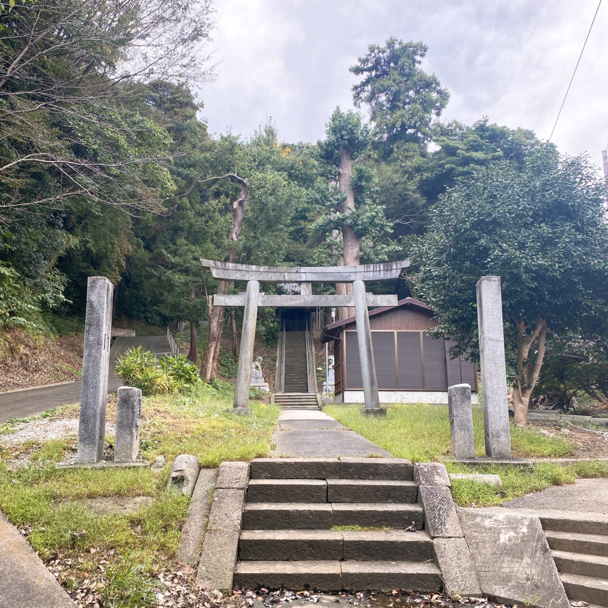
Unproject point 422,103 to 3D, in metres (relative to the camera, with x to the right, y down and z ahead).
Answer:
(7.89, -13.28, 30.89)

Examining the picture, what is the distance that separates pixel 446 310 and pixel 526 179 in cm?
327

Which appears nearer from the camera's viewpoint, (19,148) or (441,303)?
(441,303)

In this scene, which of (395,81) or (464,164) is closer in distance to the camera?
(464,164)

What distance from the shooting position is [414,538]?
4281 mm

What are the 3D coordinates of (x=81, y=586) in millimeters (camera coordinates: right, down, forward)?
(-1629, 2071, 3410)

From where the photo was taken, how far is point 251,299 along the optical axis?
1264 cm

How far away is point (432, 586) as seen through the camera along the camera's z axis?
3914 mm

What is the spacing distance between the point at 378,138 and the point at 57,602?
106 feet

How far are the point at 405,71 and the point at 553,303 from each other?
89.7ft

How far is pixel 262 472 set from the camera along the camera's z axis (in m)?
5.08

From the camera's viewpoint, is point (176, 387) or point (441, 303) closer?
point (441, 303)

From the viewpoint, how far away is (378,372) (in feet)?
60.1

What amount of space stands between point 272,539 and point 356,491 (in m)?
1.07

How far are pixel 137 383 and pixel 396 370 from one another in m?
10.1

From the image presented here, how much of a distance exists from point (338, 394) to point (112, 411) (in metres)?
12.6

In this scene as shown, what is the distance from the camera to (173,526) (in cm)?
420

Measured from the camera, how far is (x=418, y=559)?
4180 millimetres

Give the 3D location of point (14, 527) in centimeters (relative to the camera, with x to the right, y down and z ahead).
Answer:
(-246, 190, 395)

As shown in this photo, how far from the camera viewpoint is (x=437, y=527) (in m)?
4.38

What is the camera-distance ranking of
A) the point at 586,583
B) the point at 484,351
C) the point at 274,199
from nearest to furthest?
the point at 586,583 < the point at 484,351 < the point at 274,199

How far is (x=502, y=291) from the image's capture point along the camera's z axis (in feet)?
30.9

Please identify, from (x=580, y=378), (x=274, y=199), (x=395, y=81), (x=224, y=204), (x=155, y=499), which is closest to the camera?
(x=155, y=499)
